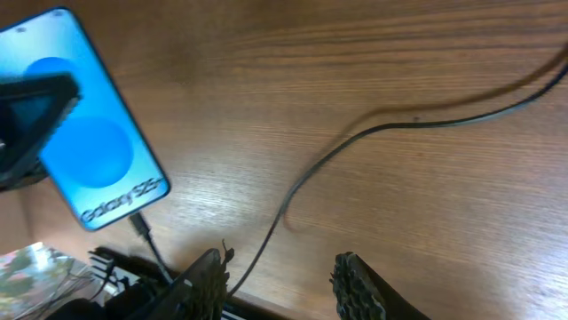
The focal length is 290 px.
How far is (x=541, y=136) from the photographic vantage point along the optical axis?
8.34 inches

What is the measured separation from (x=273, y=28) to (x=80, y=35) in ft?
0.569

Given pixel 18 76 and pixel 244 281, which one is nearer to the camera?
pixel 18 76

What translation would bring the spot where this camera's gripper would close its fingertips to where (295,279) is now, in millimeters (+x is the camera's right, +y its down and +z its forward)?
(17, 114, 262)

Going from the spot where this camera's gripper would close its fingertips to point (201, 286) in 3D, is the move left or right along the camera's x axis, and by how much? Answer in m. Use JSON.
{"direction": "left", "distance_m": 0.020}

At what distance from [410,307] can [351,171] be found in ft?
0.773

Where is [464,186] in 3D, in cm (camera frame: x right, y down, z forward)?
(15.6, 2.3, 24.4)

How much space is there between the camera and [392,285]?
0.295m

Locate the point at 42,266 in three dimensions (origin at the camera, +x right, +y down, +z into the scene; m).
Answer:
(-1.737, 0.773, 2.070)

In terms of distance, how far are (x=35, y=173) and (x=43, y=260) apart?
2524mm

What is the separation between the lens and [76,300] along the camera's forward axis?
0.408m

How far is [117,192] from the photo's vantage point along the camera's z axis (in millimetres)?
223

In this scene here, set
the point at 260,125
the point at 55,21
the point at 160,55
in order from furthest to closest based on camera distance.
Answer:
1. the point at 160,55
2. the point at 260,125
3. the point at 55,21

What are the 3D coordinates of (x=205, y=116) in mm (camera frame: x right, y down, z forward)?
(-98, -56, 373)

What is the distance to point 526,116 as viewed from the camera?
214 mm

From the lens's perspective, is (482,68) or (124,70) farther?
(124,70)

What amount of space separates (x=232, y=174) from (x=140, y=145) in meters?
0.158

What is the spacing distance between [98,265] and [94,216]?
448 millimetres

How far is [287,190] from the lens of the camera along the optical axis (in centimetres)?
33.5

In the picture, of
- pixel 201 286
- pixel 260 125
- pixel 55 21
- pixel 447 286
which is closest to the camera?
pixel 201 286

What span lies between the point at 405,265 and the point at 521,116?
164mm

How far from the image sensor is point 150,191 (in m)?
0.227

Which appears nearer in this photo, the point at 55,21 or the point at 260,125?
the point at 55,21

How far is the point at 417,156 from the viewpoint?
0.257 m

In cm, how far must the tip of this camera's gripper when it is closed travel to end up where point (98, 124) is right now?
19.5

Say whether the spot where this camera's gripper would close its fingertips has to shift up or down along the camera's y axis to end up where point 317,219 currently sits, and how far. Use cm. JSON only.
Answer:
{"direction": "down", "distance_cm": 3.2}

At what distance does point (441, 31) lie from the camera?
9.01 inches
